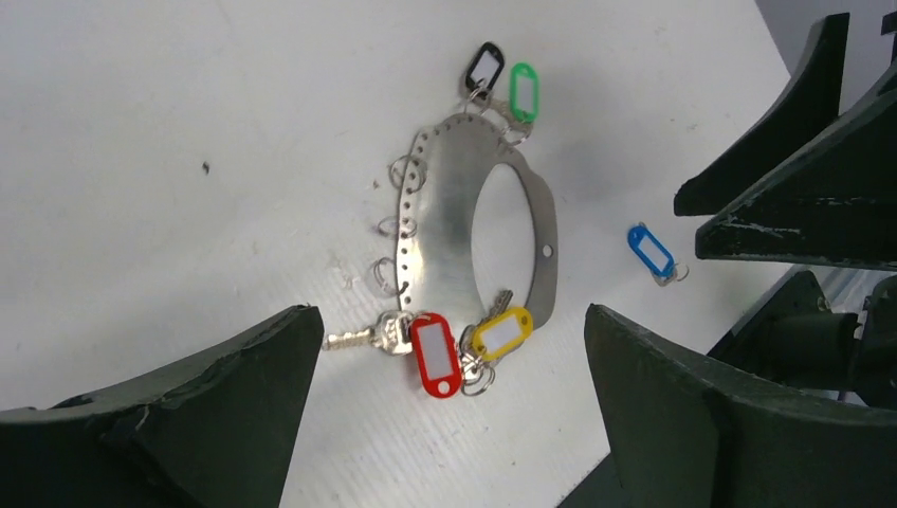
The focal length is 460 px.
To give the yellow tag seen at [502, 332] more sideways clearance from the blue tag seen at [652, 253], which way should the yellow tag seen at [502, 332] be slid in the image, left or right?

Left.

If the image were rotated 90 degrees counterclockwise, would the yellow tag seen at [502, 332] be above or below the blue tag seen at [652, 253]?

Below.

